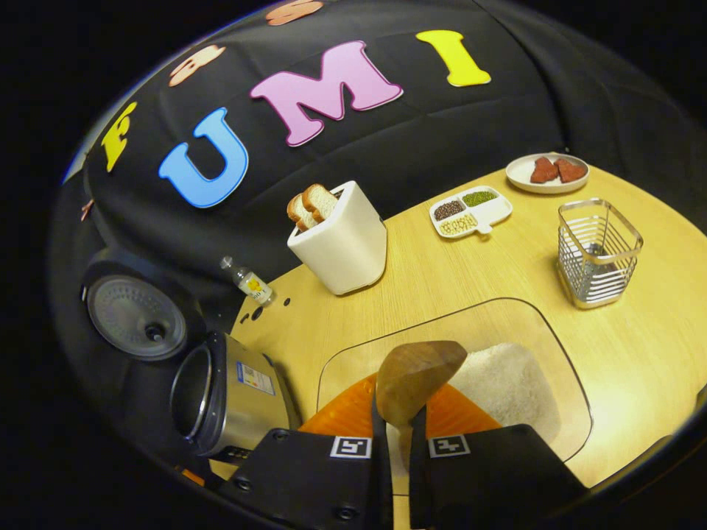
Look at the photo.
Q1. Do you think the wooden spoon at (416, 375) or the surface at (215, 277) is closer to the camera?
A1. The wooden spoon at (416, 375)

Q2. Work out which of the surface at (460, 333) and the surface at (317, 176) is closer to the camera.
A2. The surface at (460, 333)

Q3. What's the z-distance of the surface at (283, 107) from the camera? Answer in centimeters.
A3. ~48.8 cm

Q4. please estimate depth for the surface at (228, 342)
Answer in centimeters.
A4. ~32.0 cm

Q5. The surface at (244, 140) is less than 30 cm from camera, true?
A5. No

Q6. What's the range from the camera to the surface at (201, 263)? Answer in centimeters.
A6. ~68.0 cm

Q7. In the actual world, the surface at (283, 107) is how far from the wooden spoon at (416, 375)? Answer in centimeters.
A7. ~70.9 cm

